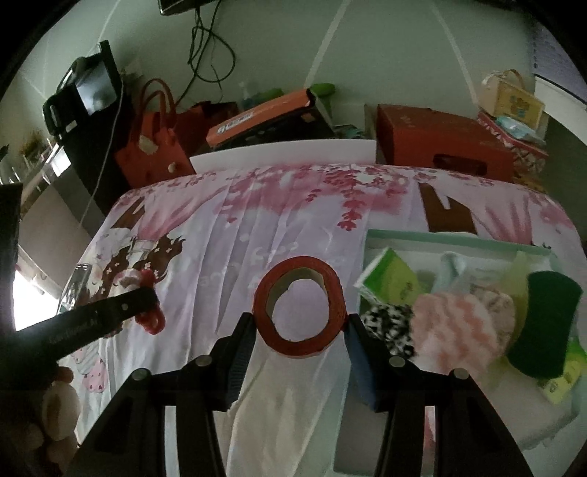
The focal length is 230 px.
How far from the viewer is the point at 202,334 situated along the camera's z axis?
0.217 meters

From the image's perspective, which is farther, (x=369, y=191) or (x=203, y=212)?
(x=203, y=212)

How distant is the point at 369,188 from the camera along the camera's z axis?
0.323 m

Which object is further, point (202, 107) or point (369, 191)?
point (202, 107)

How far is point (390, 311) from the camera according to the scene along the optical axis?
145 millimetres

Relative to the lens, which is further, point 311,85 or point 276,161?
point 311,85

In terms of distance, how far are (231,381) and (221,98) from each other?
792 millimetres

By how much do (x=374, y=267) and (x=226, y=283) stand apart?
0.545 ft

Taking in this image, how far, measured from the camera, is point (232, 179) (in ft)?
1.317

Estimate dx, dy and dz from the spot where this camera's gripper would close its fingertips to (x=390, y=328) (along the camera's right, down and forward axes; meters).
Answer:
(0.066, 0.012, 0.017)

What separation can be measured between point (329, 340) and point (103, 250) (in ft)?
1.518

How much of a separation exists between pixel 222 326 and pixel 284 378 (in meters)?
0.085

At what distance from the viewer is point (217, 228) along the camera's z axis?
318mm

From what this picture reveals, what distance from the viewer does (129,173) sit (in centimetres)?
50.8

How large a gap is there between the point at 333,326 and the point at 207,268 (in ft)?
0.688

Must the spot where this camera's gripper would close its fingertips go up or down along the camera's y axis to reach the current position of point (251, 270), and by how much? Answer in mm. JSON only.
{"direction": "up", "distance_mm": 24}

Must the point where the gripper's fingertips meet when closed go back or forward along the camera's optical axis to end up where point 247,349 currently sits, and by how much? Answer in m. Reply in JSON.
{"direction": "back", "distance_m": 0.028}

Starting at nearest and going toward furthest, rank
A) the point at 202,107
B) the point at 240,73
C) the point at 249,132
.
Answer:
1. the point at 249,132
2. the point at 202,107
3. the point at 240,73

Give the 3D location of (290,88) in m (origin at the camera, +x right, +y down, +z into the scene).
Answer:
(-0.021, -0.514, 0.538)

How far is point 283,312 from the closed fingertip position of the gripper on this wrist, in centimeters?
9.6

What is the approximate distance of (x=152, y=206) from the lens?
404mm

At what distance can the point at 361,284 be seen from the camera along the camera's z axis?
17.6cm

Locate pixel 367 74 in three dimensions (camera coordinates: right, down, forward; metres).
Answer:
(0.198, -0.527, 0.460)

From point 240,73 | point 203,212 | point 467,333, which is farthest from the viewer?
point 240,73

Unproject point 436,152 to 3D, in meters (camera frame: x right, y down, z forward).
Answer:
(0.292, -0.226, 0.371)

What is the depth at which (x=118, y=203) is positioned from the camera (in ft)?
1.434
